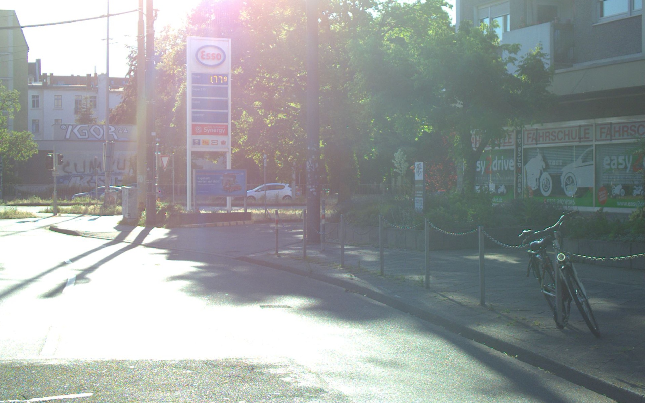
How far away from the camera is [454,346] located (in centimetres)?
1123

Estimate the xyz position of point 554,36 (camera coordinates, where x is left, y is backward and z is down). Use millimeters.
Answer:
(-6267, -30844, -4290)

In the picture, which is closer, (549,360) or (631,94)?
(549,360)

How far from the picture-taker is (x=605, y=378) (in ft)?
28.9

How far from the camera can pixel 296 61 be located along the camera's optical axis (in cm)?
4874

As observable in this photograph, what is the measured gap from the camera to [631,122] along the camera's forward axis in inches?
1134

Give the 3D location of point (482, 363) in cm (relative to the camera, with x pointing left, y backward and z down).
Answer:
(-144, -1026, 147)

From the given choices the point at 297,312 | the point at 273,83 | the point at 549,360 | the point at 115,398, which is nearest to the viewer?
the point at 115,398

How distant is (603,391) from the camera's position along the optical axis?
8.54 m

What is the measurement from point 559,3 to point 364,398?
27021mm

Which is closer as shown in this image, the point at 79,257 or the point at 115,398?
the point at 115,398

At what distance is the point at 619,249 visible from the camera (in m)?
18.9

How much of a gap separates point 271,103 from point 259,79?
1.46 m

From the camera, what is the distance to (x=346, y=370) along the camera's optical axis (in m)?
9.59

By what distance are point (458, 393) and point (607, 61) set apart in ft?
74.8

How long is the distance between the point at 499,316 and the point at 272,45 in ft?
126

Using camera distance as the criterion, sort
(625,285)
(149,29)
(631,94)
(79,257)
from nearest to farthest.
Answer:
(625,285) → (79,257) → (631,94) → (149,29)

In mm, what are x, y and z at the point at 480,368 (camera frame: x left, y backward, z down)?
(-1377, -9894, 1459)

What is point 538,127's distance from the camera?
108 ft

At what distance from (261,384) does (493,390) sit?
180 cm

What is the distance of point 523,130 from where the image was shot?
28.6 meters

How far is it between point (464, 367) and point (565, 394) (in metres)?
1.43

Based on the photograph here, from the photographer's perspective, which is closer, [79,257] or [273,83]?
[79,257]
